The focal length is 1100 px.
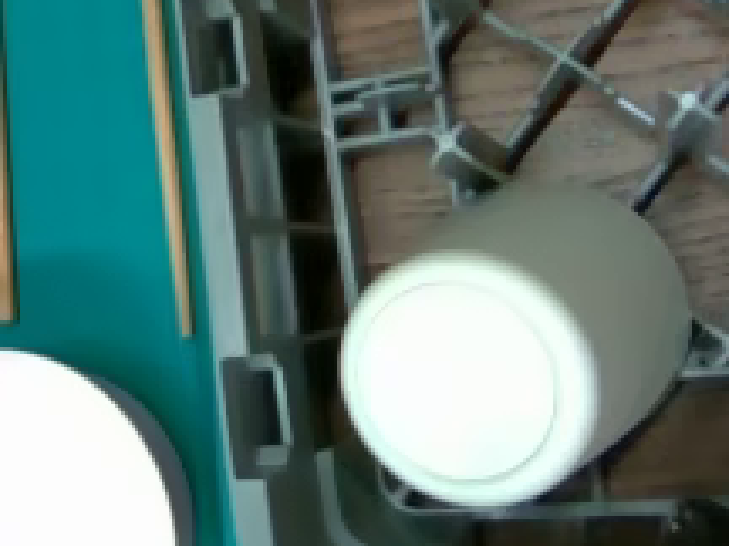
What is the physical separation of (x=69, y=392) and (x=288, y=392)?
11.0 cm

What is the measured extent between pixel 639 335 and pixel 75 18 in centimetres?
22.9

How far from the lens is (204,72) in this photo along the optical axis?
0.904ft

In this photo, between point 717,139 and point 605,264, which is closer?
point 605,264

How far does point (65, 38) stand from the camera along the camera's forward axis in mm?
390

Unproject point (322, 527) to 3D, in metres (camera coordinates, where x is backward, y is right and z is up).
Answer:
(-0.289, -0.012, -0.064)

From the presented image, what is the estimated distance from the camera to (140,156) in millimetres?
384

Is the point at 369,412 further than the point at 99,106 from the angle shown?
No

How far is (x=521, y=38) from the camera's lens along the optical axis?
34.0 centimetres

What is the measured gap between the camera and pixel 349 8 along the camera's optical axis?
1.187 ft

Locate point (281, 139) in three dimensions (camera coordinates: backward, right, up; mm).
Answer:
(-322, -24, 39)

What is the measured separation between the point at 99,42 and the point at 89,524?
0.171m

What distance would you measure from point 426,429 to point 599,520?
4.14 inches

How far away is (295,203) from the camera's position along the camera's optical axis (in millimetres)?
340

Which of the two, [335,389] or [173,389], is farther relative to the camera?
[173,389]

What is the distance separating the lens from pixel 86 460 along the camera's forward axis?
1.225 ft

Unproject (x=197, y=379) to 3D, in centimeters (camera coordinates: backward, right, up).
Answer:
(-37.9, -5.8, -3.6)

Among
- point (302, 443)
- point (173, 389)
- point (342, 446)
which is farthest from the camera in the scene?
point (173, 389)

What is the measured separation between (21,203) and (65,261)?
0.029 meters

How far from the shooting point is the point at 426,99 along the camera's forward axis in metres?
0.351

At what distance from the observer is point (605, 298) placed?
0.258 meters

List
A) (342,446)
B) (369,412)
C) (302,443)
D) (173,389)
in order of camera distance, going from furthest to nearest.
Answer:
(173,389)
(342,446)
(302,443)
(369,412)

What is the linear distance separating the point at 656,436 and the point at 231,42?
0.167 meters
